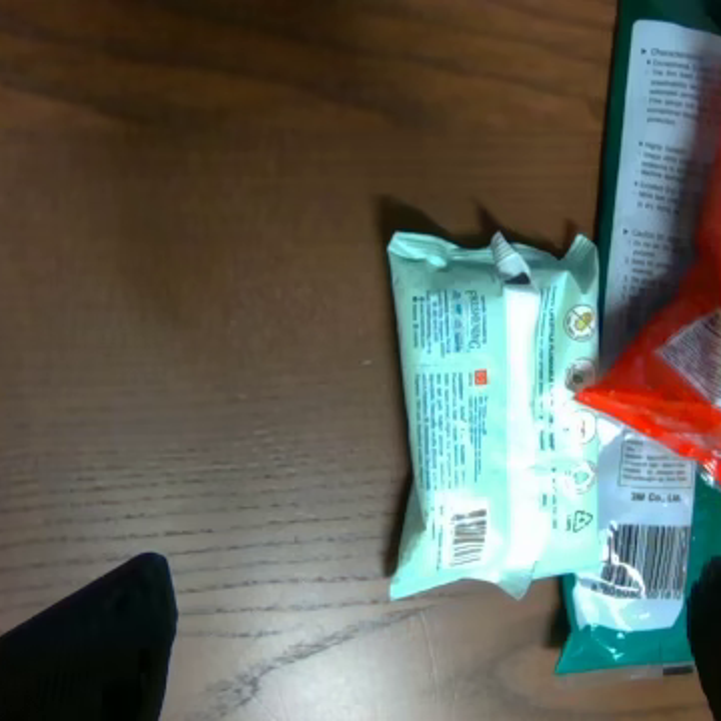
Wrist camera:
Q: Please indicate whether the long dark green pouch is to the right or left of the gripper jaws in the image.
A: right
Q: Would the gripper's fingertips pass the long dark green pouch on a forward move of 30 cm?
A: yes
